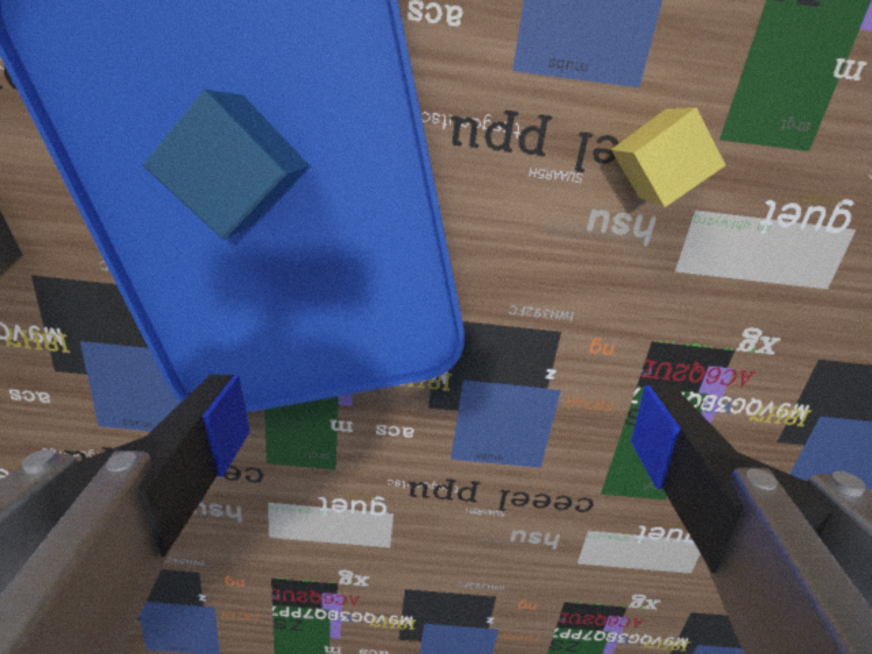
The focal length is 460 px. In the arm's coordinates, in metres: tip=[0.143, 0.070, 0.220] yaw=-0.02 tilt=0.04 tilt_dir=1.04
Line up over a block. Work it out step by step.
Block: at (225, 162)
Spot straight below the gripper: (438, 253)
Offset right in the image ≈ -0.093 m
Offset up in the image ≈ 0.049 m
Image right, in the arm's axes = (cos(yaw), sin(yaw)) = (cos(-0.02), sin(-0.02)) = (1.000, -0.020)
Image up, in the arm's axes = (-sin(yaw), cos(yaw)) = (0.020, 1.000)
Move = offset right · image right + offset up · image up = -0.093 · (1.000, -0.020) + 0.049 · (0.020, 1.000) = (-0.092, 0.051) m
Goal = tip + move = (0.143, 0.070) + (-0.092, 0.051) = (0.051, 0.121) m
Distance to move = √((-0.092)² + 0.051²) = 0.105 m
Already lined up (within 0.02 m)? 0.105 ≥ 0.02, so no
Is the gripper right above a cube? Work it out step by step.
Cube: at (669, 156)
Spot straight below the gripper: (438, 253)
Offset right in the image ≈ 0.105 m
Offset up in the image ≈ 0.054 m
Image right, in the arm's axes = (cos(yaw), sin(yaw)) = (cos(-0.02), sin(-0.02)) = (1.000, -0.020)
Image up, in the arm's axes = (-sin(yaw), cos(yaw)) = (0.020, 1.000)
Move = offset right · image right + offset up · image up = 0.105 · (1.000, -0.020) + 0.054 · (0.020, 1.000) = (0.106, 0.052) m
Goal = tip + move = (0.143, 0.070) + (0.106, 0.052) = (0.249, 0.122) m
Distance to move = √(0.106² + 0.052²) = 0.118 m
Lined up (within 0.02 m)? 0.118 ≥ 0.02, so no
